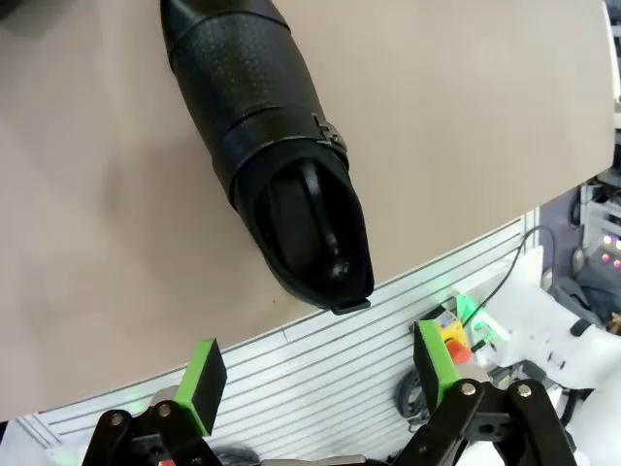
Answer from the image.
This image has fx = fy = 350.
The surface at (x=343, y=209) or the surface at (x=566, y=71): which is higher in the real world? The surface at (x=343, y=209) is higher.
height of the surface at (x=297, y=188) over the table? Its height is 0.075 m.
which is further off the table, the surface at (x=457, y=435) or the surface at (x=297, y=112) It's the surface at (x=457, y=435).
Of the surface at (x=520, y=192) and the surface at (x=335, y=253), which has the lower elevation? It's the surface at (x=520, y=192).
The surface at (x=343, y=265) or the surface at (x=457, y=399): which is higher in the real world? The surface at (x=457, y=399) is higher.
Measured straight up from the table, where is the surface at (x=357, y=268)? It's 0.084 m up.
